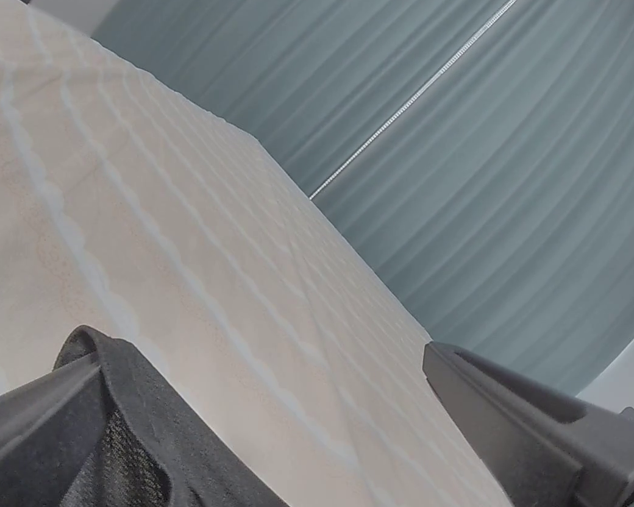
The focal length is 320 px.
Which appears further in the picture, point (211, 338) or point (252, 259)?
point (252, 259)

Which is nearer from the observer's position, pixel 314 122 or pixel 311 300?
pixel 311 300

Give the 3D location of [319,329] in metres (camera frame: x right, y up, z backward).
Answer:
(0.003, -0.085, -0.353)

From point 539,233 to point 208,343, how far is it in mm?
1477

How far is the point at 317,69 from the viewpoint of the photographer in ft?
4.141

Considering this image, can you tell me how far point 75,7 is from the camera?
3.718ft

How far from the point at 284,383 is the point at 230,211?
0.225 metres

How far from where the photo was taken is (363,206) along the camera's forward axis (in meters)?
1.320

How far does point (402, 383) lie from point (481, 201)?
106.1 centimetres

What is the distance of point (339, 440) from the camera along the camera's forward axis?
0.237 m

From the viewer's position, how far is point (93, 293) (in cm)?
14.2

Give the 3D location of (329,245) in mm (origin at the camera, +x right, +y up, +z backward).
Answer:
(29, 17, -727)

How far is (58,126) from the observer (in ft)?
0.619

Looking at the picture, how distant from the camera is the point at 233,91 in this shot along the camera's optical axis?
133.0 cm

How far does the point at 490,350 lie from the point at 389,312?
92.8 centimetres

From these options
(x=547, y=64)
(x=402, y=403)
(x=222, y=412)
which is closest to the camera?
(x=222, y=412)

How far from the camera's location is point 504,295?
130.5cm

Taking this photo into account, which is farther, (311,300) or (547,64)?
(547,64)

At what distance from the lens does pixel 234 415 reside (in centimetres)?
17.3

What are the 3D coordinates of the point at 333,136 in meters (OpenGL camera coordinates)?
(0.077, 0.501, -1.298)

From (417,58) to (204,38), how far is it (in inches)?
42.12

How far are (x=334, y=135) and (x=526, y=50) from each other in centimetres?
99.4

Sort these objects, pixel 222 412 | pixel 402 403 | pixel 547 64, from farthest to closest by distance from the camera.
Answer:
pixel 547 64 > pixel 402 403 > pixel 222 412
